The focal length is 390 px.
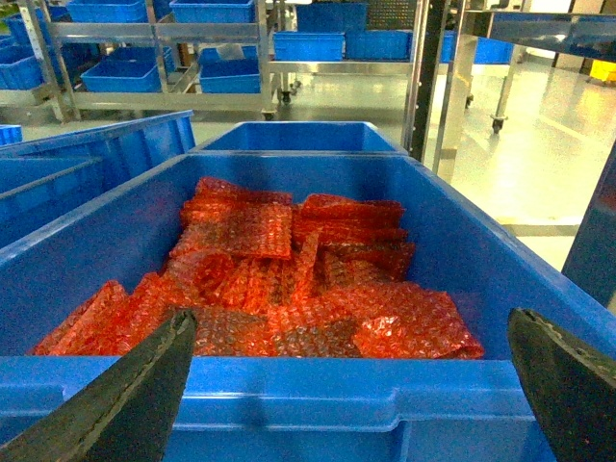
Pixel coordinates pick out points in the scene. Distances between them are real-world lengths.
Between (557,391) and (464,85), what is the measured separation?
0.842 metres

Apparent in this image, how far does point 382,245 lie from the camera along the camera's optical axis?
1.635 ft

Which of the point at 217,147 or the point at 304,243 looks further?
the point at 217,147

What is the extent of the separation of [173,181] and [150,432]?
1.566 feet

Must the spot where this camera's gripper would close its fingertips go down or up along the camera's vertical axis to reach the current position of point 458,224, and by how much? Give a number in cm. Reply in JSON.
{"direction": "up", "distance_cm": 3.6}

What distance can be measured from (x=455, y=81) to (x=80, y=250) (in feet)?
2.473

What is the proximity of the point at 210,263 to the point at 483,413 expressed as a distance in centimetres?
29.5

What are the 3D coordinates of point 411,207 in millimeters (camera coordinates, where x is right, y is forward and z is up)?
(126, 504, 41)

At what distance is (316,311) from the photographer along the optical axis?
1.059 feet

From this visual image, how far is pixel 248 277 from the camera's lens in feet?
1.264

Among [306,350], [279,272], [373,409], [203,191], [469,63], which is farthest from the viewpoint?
[469,63]

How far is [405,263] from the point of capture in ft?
1.631

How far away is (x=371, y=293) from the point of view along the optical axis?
33.2 cm

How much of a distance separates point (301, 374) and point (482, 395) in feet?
0.225

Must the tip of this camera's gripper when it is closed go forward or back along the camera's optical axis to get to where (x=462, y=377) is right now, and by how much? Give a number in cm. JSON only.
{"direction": "forward", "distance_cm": 4.7}

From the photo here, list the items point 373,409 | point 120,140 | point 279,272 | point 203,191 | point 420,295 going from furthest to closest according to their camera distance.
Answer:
point 120,140
point 203,191
point 279,272
point 420,295
point 373,409

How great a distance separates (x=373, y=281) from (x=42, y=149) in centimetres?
57.5

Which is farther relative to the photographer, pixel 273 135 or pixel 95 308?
pixel 273 135

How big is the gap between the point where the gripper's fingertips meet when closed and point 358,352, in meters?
0.191

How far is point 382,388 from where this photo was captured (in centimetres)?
14.5

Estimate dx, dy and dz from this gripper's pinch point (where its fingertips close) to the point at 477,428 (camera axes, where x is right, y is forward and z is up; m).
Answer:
(0.059, 0.059, -0.056)

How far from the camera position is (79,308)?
300 millimetres

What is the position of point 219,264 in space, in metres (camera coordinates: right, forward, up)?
(-0.095, 0.387, -0.025)

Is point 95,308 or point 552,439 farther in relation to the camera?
point 95,308

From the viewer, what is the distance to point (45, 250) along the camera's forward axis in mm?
273

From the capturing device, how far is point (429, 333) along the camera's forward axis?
281 millimetres

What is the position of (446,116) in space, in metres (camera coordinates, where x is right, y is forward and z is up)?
(0.284, 0.832, 0.265)
